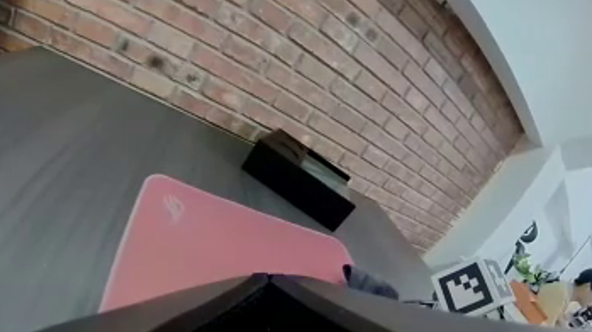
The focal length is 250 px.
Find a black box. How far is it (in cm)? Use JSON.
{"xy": [294, 171], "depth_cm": 52.4}
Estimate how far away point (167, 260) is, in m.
0.26
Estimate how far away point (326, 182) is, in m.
0.64
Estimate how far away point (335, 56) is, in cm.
65.5
